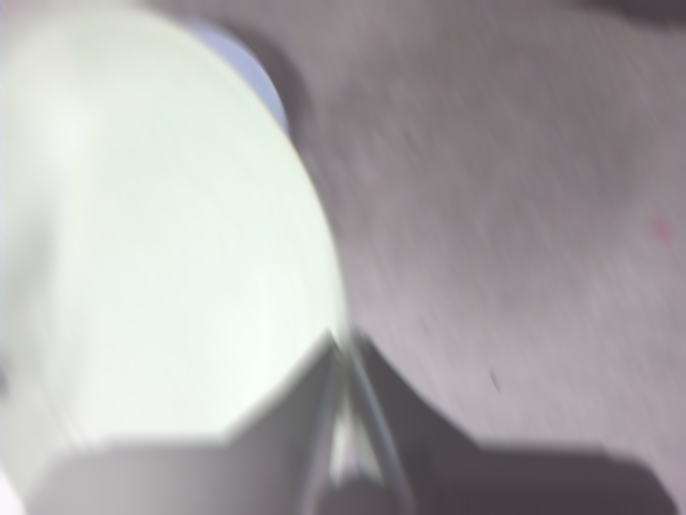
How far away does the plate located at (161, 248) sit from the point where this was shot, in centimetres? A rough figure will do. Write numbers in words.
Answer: Sixteen centimetres.
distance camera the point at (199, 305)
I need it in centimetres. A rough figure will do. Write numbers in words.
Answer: Sixteen centimetres.
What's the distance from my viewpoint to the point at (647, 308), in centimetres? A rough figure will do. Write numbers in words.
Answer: Twenty-nine centimetres.
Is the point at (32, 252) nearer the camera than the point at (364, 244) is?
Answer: Yes.
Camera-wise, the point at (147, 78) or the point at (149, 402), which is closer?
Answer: The point at (147, 78).
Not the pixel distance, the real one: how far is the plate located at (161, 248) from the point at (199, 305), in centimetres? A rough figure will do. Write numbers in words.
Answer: Two centimetres.
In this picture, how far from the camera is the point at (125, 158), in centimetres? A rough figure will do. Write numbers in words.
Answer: Sixteen centimetres.
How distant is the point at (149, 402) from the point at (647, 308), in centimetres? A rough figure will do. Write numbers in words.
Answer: Twenty-seven centimetres.
